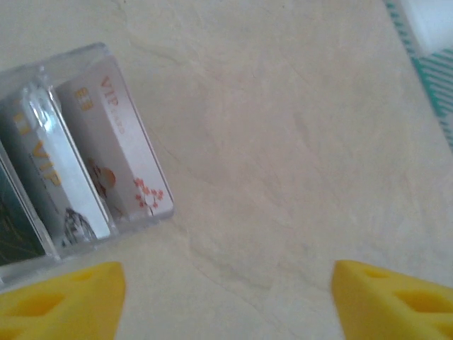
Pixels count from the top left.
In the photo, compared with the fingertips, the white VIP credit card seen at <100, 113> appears higher.
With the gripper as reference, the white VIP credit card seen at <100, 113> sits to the left.
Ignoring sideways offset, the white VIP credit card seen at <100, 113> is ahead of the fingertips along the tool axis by 86 mm.
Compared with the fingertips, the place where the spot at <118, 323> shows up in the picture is lower.
